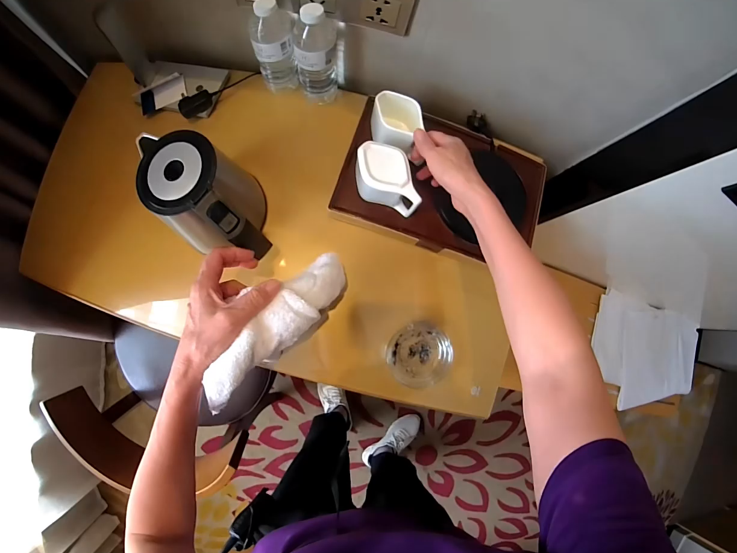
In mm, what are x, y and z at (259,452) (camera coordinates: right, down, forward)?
(-420, 671, 1260)

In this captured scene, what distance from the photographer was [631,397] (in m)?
1.030

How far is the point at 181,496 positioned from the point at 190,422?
0.090 meters

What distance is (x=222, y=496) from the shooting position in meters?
1.231

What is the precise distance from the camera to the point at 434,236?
0.587 m

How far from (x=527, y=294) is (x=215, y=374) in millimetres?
328

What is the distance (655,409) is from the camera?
4.477 feet

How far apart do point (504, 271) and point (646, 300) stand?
1073 millimetres

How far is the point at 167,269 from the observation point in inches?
31.64

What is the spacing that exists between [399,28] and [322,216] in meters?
0.317

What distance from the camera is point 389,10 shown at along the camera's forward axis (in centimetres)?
39.4

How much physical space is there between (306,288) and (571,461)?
1.045ft

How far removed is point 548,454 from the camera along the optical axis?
25.4cm

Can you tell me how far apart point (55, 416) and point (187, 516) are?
47.8 cm

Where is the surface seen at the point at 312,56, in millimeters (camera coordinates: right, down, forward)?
(-79, -310, 452)

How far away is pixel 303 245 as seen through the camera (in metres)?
0.576

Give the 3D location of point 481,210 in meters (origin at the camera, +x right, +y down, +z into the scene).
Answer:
(0.130, -0.077, 0.409)

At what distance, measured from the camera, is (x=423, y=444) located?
1314 millimetres
